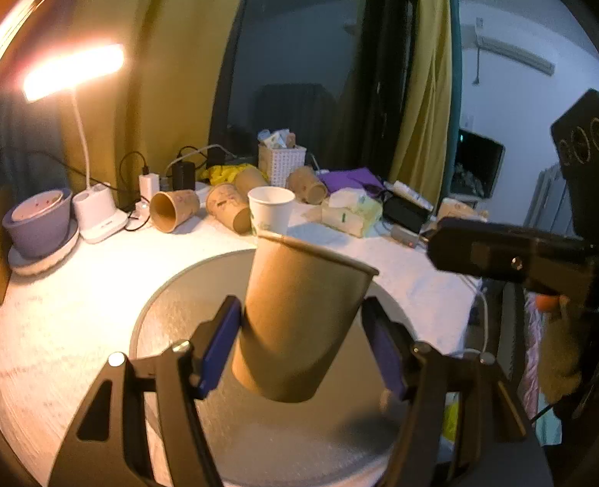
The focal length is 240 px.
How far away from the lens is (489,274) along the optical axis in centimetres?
7.4

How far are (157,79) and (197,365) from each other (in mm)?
490

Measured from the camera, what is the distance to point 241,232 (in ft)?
1.279

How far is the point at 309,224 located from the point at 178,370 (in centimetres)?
40.4

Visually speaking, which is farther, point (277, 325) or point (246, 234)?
point (246, 234)

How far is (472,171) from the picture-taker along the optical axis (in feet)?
4.482

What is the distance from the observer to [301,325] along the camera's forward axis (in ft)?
0.341

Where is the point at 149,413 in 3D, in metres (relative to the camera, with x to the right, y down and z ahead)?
(-0.121, 0.138, 0.123)

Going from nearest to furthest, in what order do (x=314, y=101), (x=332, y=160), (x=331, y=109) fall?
(x=314, y=101) < (x=331, y=109) < (x=332, y=160)

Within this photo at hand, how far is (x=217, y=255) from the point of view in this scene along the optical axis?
1.084 feet

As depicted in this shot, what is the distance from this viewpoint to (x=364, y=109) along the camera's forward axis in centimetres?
101.9

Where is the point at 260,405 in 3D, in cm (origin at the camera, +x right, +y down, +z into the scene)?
(-3.1, 13.1, 15.6)

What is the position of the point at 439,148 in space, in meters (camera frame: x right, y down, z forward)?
(0.697, -0.474, 0.953)

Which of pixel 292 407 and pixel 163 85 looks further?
pixel 163 85

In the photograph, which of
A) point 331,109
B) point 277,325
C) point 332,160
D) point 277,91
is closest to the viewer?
point 277,325

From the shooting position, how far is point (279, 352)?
10.6 centimetres

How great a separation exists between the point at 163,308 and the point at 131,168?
328 millimetres

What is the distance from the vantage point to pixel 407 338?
81 mm

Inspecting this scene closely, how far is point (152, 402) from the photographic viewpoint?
0.134m

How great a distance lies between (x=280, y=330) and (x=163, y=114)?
474mm

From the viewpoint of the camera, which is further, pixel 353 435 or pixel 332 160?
pixel 332 160

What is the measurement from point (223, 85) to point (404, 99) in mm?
893

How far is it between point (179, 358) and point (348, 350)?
0.187 m
